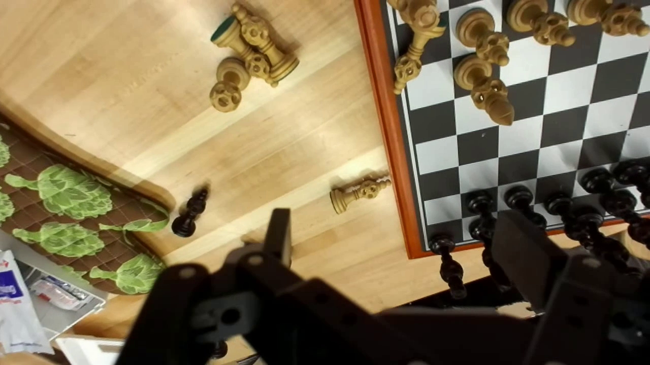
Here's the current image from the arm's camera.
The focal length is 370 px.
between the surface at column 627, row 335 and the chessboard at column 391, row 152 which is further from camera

The chessboard at column 391, row 152

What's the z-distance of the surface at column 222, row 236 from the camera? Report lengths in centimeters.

48.1 cm

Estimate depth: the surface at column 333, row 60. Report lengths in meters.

0.337 m

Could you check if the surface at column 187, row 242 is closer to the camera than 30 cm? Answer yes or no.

No

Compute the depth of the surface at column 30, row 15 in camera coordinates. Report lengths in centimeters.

31.6 cm

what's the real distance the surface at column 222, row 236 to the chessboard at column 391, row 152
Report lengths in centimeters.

24.4 cm

